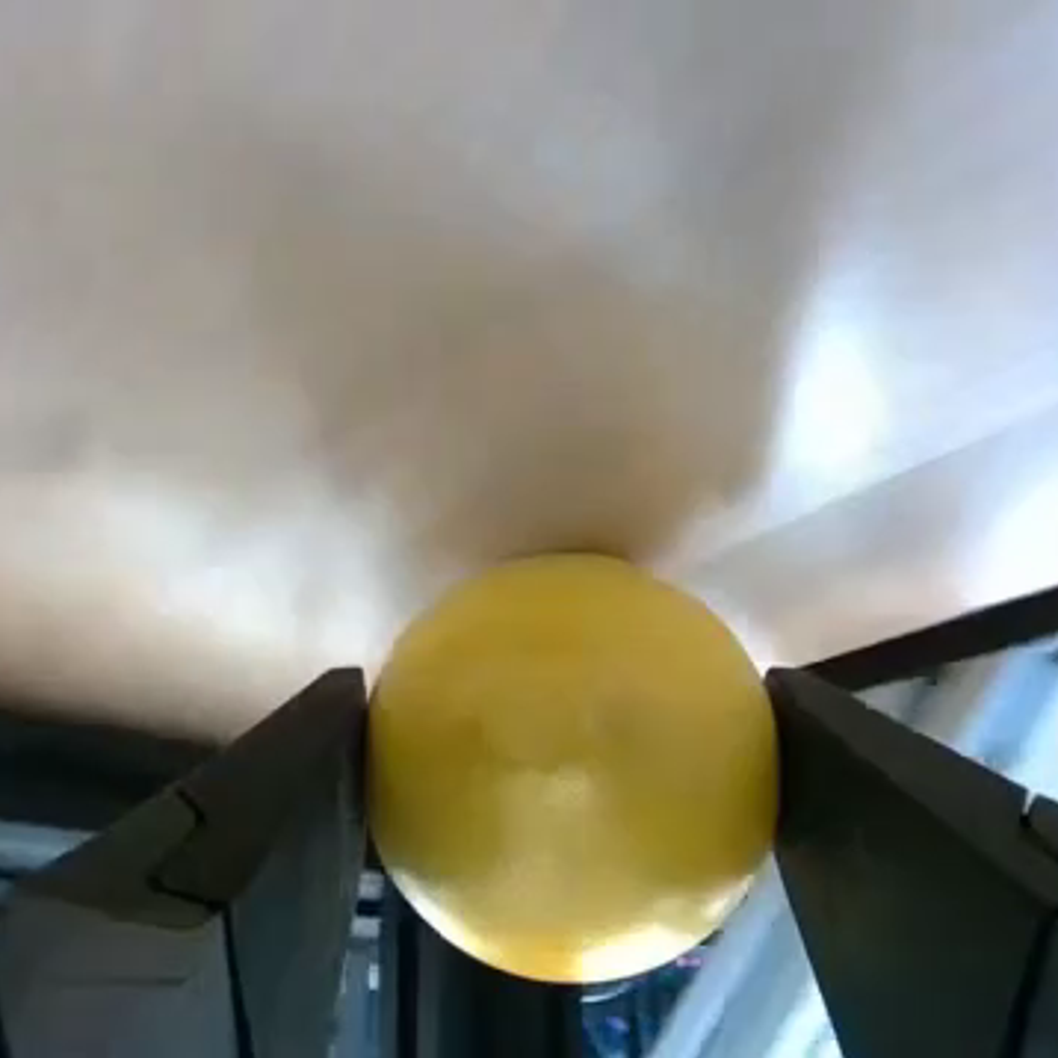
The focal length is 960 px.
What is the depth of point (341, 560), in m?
0.107
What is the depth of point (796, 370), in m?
0.083
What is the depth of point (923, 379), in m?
0.085
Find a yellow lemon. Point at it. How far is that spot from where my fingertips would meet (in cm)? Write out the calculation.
Where the fingertips would meet: pixel (537, 707), depth: about 11.0 cm
Yellow lemon: pixel (574, 760), depth: about 8.4 cm
Forward = object depth - fingertip depth = 8.4 - 11.0 = -2.6 cm
Right of the fingertips: about 0.1 cm
Down from the fingertips: about 0.0 cm
Distance = sqrt(forward^2 + right^2 + down^2) = sqrt((-2.6)^2 + 0.1^2 + 0.0^2) = 2.6 cm
